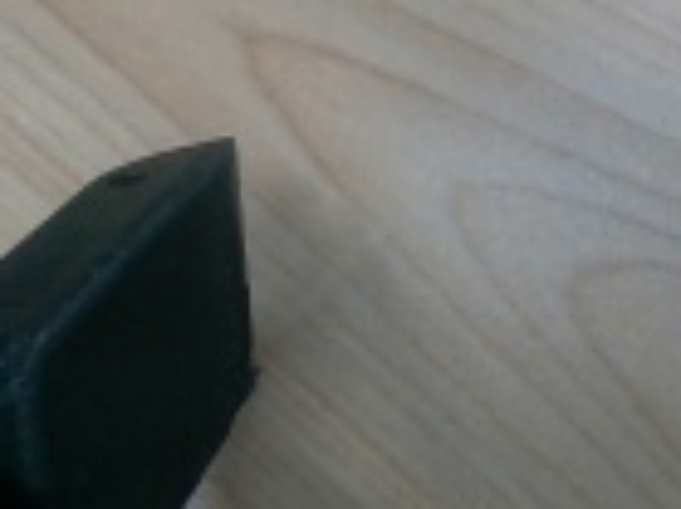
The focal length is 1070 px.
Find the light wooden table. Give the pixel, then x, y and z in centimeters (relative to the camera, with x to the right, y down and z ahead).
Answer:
(497,61), at (1.7, -2.1, 11.6)

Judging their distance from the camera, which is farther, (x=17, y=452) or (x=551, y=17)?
(x=551, y=17)

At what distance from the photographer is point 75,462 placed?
0.068m

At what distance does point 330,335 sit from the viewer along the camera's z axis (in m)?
0.107

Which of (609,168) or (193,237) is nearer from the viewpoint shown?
(193,237)

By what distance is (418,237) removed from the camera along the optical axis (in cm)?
10.9

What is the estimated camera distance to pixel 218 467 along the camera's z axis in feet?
0.341

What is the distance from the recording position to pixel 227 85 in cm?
12.0

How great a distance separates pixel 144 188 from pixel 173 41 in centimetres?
4.6

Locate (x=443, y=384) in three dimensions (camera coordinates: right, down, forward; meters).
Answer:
(0.010, 0.012, 0.103)

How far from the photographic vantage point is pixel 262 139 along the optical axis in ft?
0.384

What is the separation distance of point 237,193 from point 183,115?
3.2 centimetres

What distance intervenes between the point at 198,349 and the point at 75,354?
18 mm

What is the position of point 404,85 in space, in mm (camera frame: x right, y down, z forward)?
(7, -19, 116)

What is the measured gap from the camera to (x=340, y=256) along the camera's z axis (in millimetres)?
110

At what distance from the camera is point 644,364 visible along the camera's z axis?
0.326 feet

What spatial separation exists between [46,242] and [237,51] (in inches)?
2.03
